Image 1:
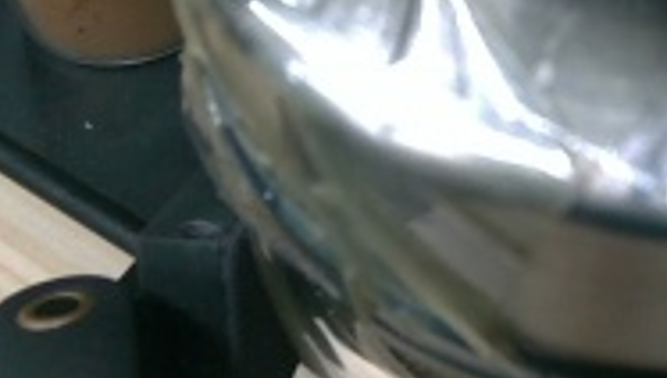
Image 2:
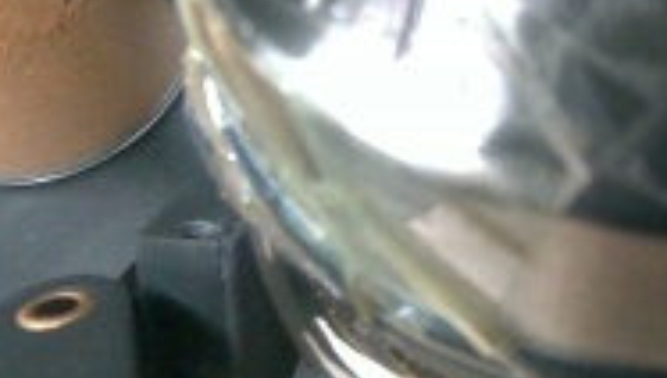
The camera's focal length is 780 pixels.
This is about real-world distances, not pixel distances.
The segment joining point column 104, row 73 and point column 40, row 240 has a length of 4 cm.
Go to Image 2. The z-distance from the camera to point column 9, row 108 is 18 cm.
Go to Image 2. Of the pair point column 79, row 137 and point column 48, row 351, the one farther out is point column 79, row 137.
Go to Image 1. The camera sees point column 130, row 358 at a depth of 7 cm.
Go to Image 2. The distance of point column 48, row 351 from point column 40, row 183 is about 14 cm.
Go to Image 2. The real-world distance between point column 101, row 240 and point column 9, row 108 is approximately 3 cm.
